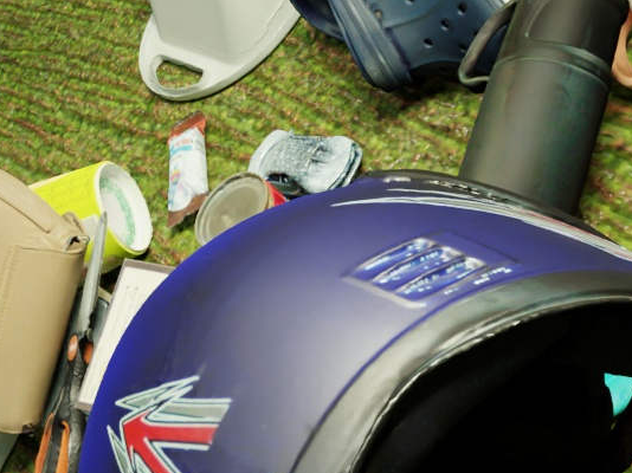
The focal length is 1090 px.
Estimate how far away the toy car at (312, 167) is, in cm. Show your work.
Edges: (249, 161), (358, 172)
True size ≈ 7.9 cm
Apparent size = √((358 − 249)² + (172 − 161)²) = 110 px
Depth = focal length × true size / apparent size = 1090 × 7.9 / 110 = 78.3 cm
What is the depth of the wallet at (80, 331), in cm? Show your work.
Edges: (101, 277), (50, 419)
True size ≈ 11.7 cm
Apparent size = √((101 − 50)² + (419 − 277)²) = 151 px
Depth = focal length × true size / apparent size = 1090 × 11.7 / 151 = 84.5 cm
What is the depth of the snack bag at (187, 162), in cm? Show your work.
Edges: (188, 116), (187, 216)
True size ≈ 8.2 cm
Apparent size = √((188 − 187)² + (216 − 116)²) = 100 px
Depth = focal length × true size / apparent size = 1090 × 8.2 / 100 = 89.4 cm
